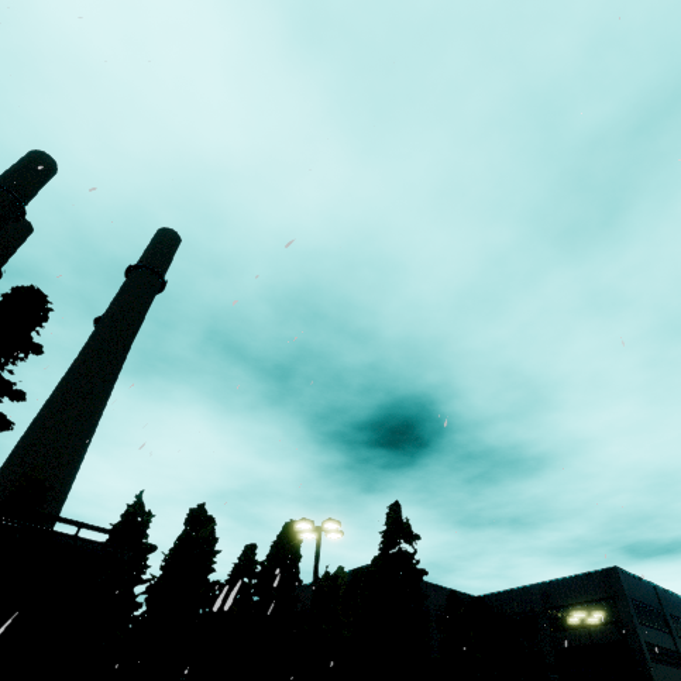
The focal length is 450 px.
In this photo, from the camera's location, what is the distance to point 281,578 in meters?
33.9

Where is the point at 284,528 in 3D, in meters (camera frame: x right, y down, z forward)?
(-4.43, 15.08, 36.71)

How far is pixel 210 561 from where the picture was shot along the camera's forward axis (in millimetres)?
37499

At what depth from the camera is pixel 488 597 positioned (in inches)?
1931

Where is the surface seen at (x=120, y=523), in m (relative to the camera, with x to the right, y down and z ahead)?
(-18.84, 15.84, 40.26)

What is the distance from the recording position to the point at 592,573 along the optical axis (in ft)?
137

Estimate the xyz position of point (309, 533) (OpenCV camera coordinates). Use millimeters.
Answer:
(-1449, 9361, 22064)

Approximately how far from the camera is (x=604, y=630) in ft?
128

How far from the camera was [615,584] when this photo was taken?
39.8 m

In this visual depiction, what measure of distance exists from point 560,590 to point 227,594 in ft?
106

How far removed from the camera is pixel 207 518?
3810cm

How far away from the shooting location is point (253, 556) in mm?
47563

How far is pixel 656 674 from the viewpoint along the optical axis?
3600 centimetres
